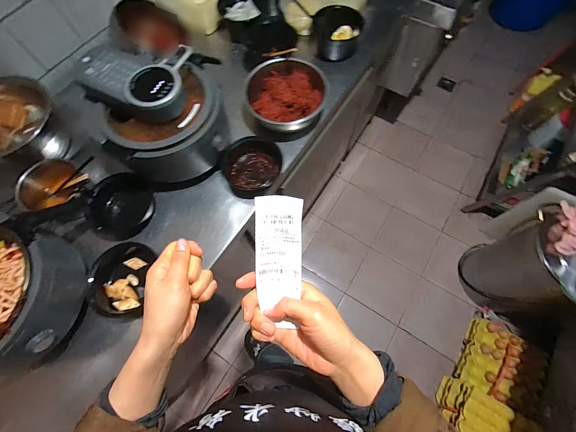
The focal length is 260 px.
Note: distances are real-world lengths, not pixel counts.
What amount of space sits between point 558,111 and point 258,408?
2.144 m

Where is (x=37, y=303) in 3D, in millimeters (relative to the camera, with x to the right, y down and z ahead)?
(-471, 164, 492)

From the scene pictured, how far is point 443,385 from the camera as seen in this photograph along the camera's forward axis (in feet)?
4.105

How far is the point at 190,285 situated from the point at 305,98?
2.193 feet

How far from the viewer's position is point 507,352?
3.952 ft

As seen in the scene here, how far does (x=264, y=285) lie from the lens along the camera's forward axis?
29.9 centimetres

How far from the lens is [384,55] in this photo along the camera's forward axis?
1242 millimetres

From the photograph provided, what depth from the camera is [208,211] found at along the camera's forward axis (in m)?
0.735

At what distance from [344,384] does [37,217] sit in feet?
2.155

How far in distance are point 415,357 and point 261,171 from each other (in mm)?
1242

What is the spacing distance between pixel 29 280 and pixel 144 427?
0.399 metres

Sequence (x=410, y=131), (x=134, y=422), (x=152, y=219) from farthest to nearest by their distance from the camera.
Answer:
(x=410, y=131) > (x=152, y=219) > (x=134, y=422)

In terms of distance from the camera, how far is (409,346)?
1340 mm

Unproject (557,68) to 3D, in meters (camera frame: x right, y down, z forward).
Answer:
(1.680, -0.917, 1.632)

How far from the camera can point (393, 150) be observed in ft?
6.200

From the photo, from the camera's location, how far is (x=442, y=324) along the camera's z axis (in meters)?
1.424

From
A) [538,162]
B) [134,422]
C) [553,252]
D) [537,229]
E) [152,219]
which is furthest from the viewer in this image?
[538,162]

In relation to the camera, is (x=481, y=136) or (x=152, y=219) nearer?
(x=152, y=219)

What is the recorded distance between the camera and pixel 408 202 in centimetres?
162.5

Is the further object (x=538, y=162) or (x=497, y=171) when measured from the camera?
(x=497, y=171)

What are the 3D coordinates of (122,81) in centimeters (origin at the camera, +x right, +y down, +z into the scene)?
(-37.7, -30.6, 59.7)

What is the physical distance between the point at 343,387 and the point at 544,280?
4.238 feet

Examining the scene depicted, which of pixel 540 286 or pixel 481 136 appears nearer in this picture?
pixel 540 286
